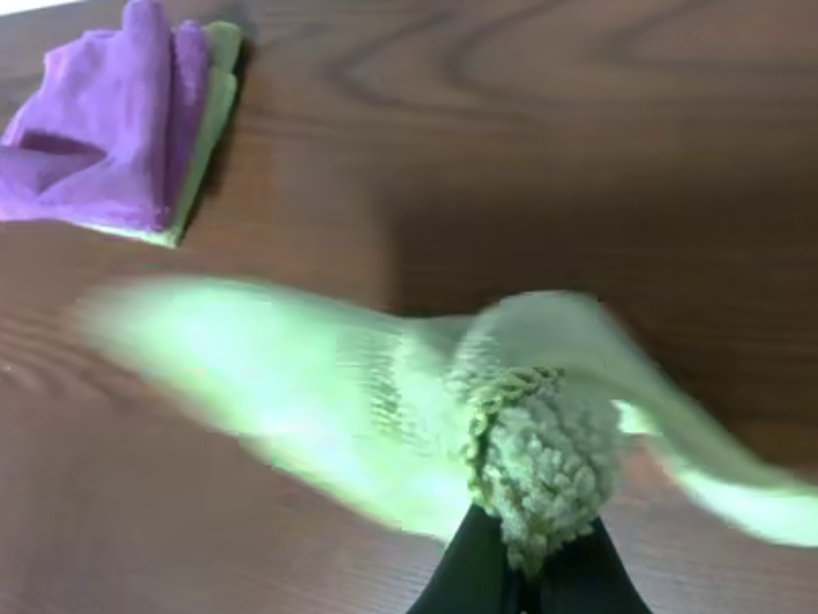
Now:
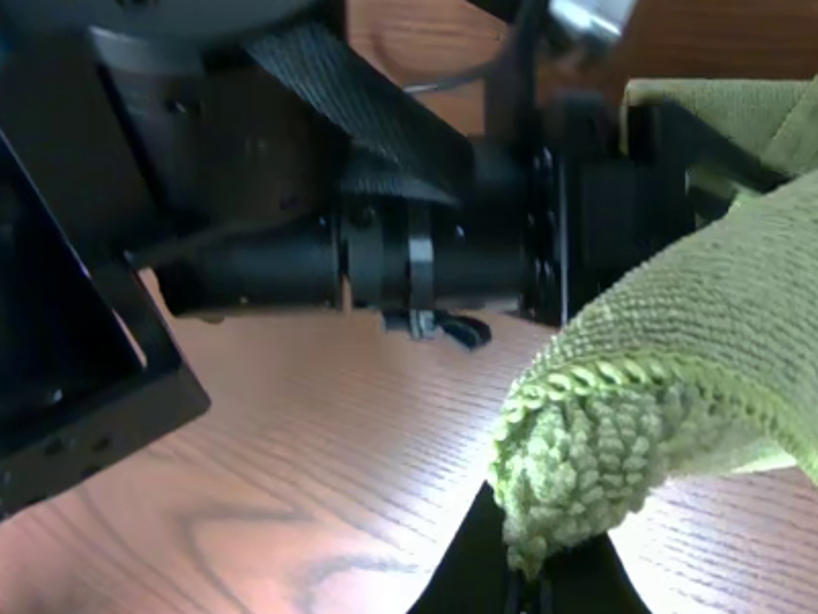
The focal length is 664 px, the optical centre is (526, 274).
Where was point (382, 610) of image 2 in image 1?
out of view
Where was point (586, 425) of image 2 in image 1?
moved
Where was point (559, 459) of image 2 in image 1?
moved
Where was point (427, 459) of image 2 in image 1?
out of view
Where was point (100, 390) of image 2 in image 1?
moved
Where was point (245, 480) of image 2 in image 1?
out of view
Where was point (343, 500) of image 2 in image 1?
out of view
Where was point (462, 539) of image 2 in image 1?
on the gripper
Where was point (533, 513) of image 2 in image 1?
on the gripper
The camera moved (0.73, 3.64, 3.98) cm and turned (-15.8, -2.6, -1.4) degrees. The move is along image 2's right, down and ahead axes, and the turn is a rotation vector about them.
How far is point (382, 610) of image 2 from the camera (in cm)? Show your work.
Match in image 1: out of view, so can't triangulate
Depth ≈ 34.0 cm
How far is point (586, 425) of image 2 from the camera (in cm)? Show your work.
Match in image 1: it moved, so can't triangulate
Depth ≈ 7.8 cm
